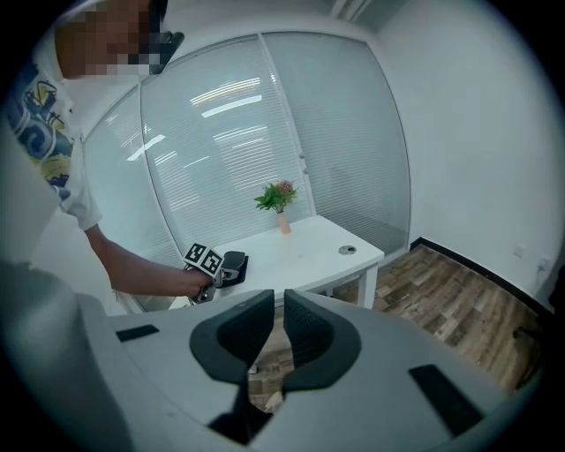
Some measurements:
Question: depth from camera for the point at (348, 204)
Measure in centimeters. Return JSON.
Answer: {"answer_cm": 101.1}

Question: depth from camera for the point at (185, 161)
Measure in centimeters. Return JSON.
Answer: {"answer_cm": 80.7}

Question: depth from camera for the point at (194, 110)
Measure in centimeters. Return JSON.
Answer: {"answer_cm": 71.5}

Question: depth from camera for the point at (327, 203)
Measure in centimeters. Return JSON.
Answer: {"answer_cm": 99.0}

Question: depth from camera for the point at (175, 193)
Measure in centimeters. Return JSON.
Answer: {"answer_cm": 85.3}

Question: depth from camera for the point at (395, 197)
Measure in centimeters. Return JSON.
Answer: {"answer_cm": 105.3}

